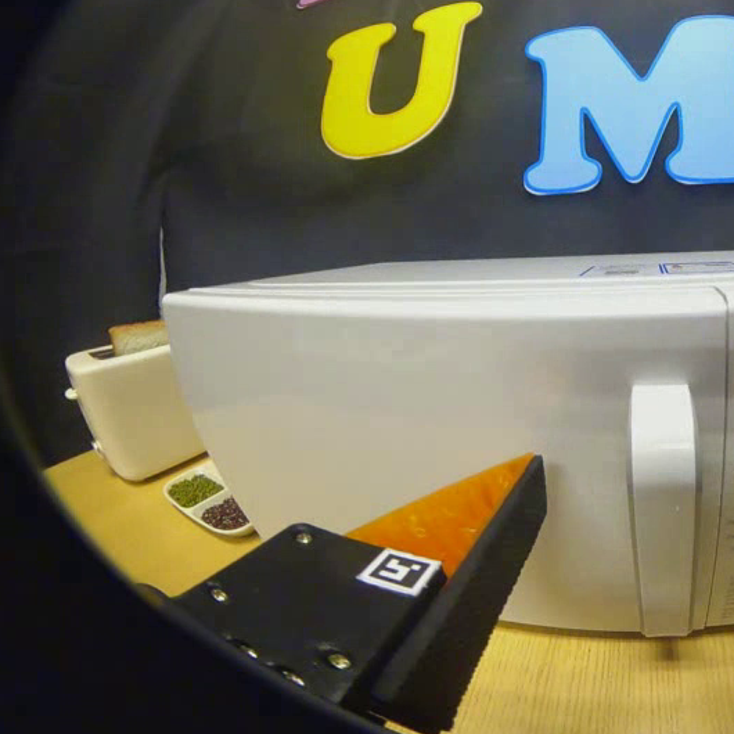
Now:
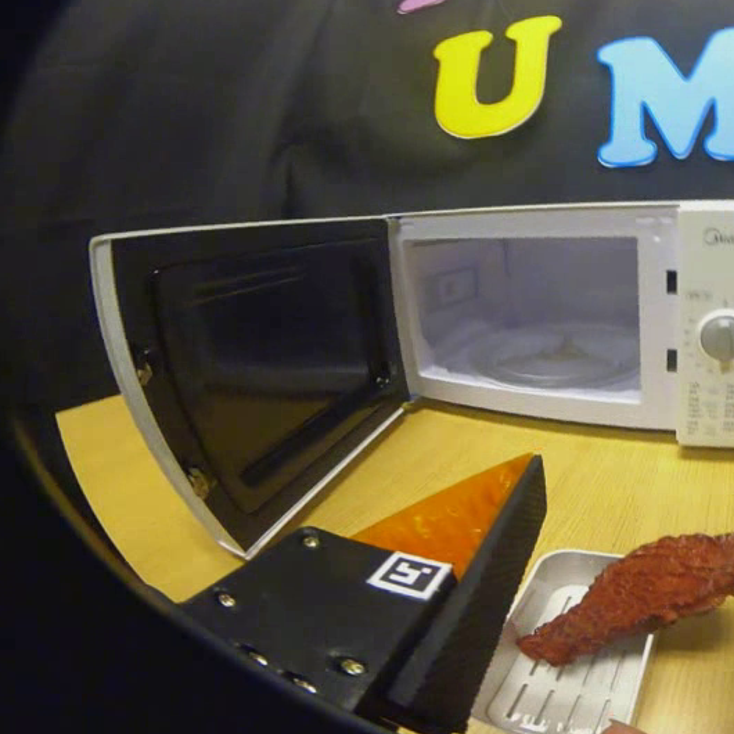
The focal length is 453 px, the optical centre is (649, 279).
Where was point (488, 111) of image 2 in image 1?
[383, 123]
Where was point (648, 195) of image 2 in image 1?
[593, 231]
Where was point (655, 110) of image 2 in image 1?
[600, 119]
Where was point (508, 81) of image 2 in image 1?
[411, 83]
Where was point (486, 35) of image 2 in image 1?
[390, 28]
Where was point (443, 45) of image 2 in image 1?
[339, 41]
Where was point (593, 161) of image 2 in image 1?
[518, 187]
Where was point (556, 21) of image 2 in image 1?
[475, 8]
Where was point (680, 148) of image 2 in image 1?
[633, 169]
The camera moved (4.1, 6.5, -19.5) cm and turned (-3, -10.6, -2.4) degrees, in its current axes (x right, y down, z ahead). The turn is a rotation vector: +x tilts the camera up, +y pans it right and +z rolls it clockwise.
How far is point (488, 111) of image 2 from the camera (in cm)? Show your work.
Same point in image 1: (383, 123)
Lens distortion: too large to triangulate
Estimated depth ≈ 82.5 cm
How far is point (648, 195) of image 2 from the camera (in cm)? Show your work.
Same point in image 1: (593, 231)
Lens distortion: too large to triangulate
Estimated depth ≈ 78.3 cm
